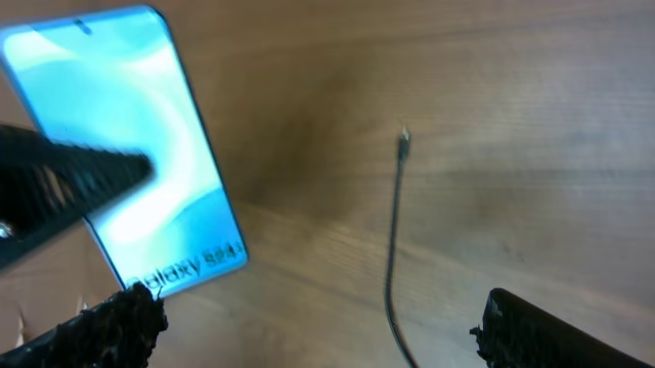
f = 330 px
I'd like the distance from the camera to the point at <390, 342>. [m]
0.349m

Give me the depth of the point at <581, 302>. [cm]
26.1cm

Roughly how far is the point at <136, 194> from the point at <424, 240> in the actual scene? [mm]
254mm

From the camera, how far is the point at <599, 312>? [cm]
25.5cm

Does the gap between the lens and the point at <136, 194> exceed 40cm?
nope

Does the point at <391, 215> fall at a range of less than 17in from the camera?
yep

